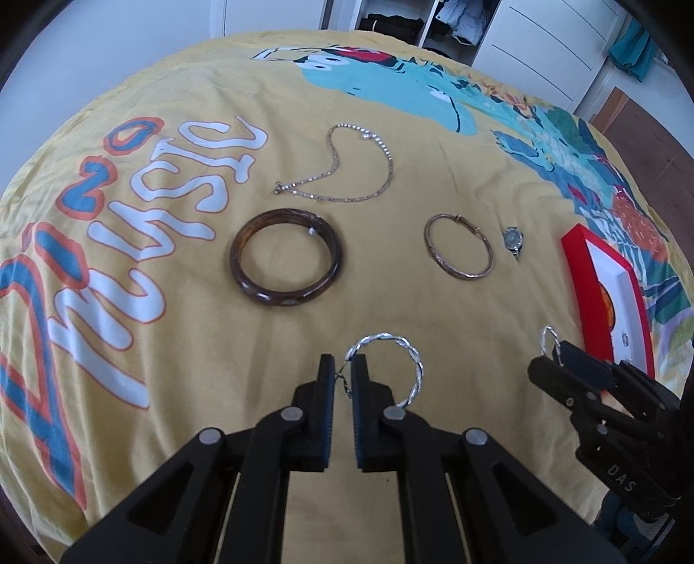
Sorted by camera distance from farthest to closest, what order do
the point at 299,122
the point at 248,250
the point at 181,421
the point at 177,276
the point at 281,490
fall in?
the point at 299,122 → the point at 248,250 → the point at 177,276 → the point at 181,421 → the point at 281,490

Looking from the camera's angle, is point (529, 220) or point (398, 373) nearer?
point (398, 373)

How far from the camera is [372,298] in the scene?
17.2 cm

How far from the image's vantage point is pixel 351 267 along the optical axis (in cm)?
18.1

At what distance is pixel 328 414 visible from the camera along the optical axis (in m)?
0.07

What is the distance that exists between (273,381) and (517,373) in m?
0.17

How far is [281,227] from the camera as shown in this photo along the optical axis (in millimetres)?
184

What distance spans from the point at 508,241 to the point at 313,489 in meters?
0.27

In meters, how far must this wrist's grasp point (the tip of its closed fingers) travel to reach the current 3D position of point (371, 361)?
0.03

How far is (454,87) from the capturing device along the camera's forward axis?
1.536ft

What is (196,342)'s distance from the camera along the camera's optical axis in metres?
0.13

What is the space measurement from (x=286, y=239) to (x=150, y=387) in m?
0.13

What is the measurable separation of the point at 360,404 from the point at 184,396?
9.9cm

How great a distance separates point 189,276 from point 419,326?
151 millimetres

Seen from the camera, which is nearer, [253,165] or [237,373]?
[237,373]

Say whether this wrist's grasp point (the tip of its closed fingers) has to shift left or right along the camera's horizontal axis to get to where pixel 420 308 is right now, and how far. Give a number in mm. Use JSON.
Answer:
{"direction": "right", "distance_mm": 53}

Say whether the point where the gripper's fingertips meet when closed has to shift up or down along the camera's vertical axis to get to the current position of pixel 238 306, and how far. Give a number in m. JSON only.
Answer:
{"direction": "up", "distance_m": 0.026}

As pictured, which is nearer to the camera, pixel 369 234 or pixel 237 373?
pixel 237 373

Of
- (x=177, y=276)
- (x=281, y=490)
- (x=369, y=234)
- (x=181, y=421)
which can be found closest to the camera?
(x=281, y=490)

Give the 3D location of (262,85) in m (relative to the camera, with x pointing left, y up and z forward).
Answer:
(0.120, 0.305, 0.291)

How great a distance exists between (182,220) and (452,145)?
12.59 inches

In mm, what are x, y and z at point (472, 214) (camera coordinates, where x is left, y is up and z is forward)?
(-129, 78, 237)

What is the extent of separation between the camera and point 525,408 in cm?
15.3

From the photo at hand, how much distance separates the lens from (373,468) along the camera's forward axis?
0.203 ft

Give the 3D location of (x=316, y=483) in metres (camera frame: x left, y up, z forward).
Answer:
(0.014, -0.098, 0.112)

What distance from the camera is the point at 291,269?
17.0 cm

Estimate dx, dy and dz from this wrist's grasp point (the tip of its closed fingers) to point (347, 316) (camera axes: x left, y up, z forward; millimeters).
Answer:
(-3, 20, 32)
